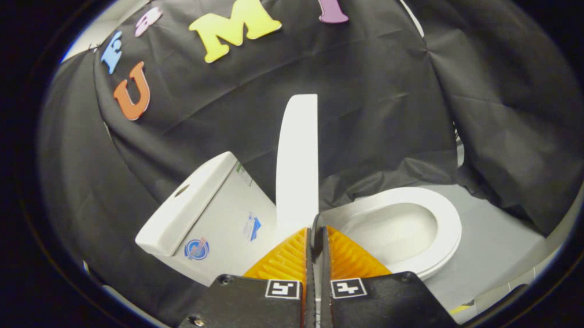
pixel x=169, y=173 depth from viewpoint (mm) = 991
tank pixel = x=224, y=221
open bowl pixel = x=399, y=231
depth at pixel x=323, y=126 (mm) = 963
